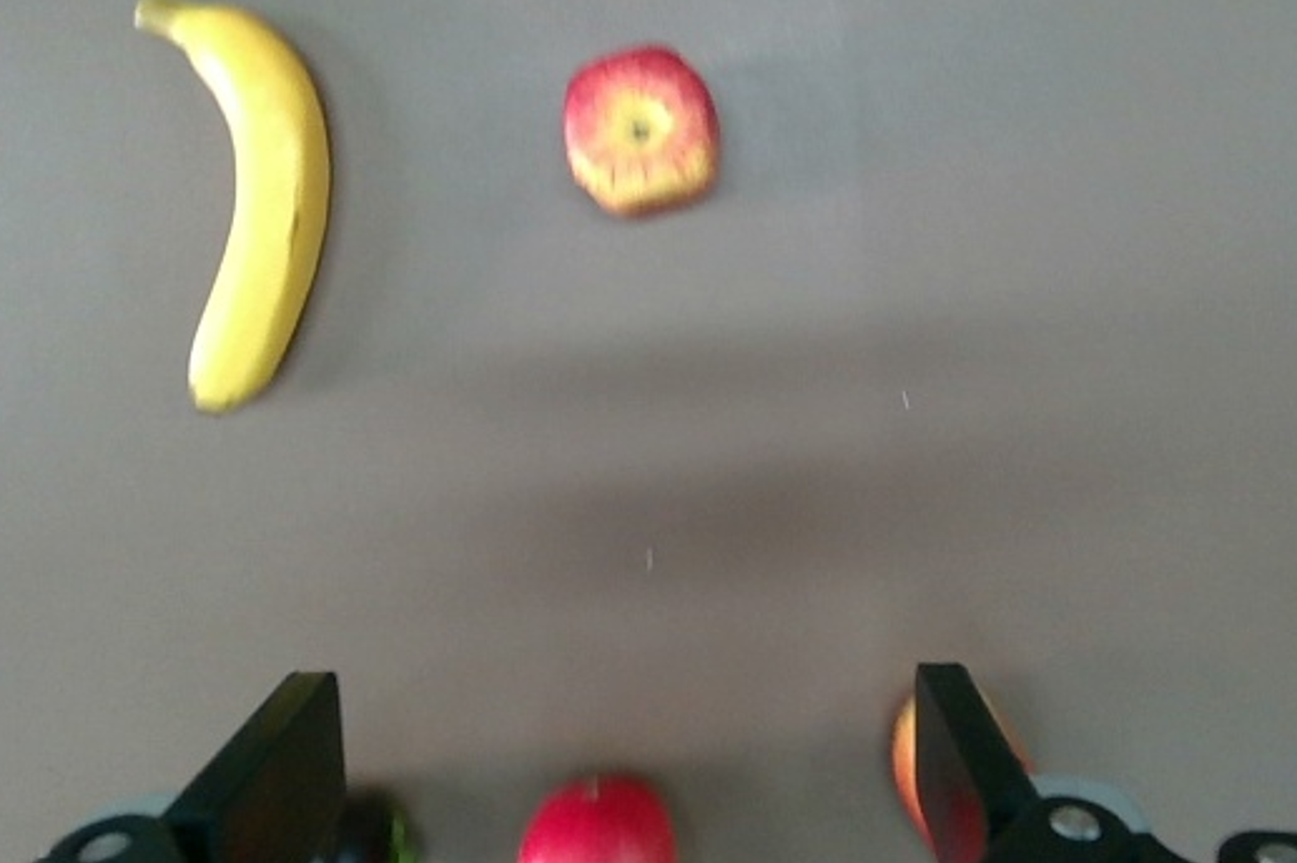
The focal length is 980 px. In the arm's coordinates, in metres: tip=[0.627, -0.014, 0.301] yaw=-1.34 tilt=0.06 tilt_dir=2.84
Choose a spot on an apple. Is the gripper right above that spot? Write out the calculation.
Apple: pixel (643, 134)
Going straight down, the gripper lands at: (693, 363)
Error right in the image ≈ -0.017 m
Error up in the image ≈ 0.106 m
Image right, in the arm's axes = (cos(yaw), sin(yaw)) = (cos(-1.34), sin(-1.34)) = (0.229, -0.973)
Image up, in the arm's axes = (-sin(yaw), cos(yaw)) = (0.973, 0.229)
Move = error right × image right + error up × image up = -0.017 × (0.229, -0.973) + 0.106 × (0.973, 0.229) = (0.099, 0.041) m
Goal = tip + move = (0.627, -0.014) + (0.099, 0.041) = (0.726, 0.027) m
Distance to move = √(0.099² + 0.041²) = 0.107 m
Lined up (within 0.02 m)? 0.107 ≥ 0.02, so no
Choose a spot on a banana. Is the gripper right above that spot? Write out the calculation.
Banana: pixel (262, 196)
Going straight down, the gripper lands at: (693, 363)
Error right in the image ≈ -0.191 m
Error up in the image ≈ 0.083 m
Image right, in the arm's axes = (cos(yaw), sin(yaw)) = (cos(-1.34), sin(-1.34)) = (0.229, -0.973)
Image up, in the arm's axes = (-sin(yaw), cos(yaw)) = (0.973, 0.229)
Move = error right × image right + error up × image up = -0.191 × (0.229, -0.973) + 0.083 × (0.973, 0.229) = (0.037, 0.205) m
Goal = tip + move = (0.627, -0.014) + (0.037, 0.205) = (0.664, 0.191) m
Distance to move = √(0.037² + 0.205²) = 0.208 m
Lined up (within 0.02 m)? 0.208 ≥ 0.02, so no
